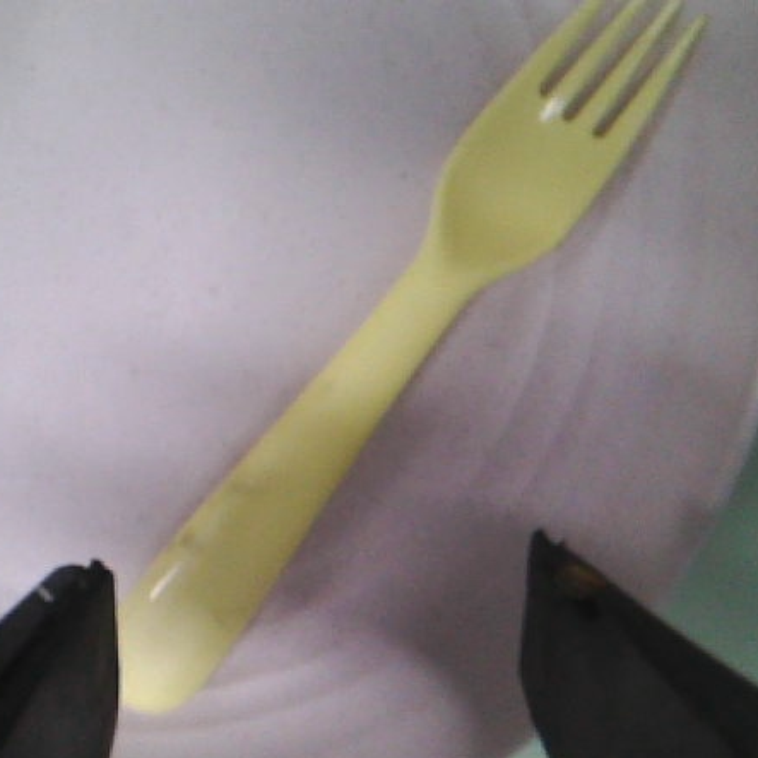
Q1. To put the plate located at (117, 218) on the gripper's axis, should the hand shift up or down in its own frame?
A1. up

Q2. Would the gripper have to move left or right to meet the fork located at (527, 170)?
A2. right

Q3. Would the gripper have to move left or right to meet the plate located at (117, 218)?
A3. left

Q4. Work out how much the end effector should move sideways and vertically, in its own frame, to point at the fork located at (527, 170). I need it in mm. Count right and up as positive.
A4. 37, 55

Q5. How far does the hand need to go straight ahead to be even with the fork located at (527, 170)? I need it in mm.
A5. 58

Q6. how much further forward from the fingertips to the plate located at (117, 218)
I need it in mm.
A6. 68

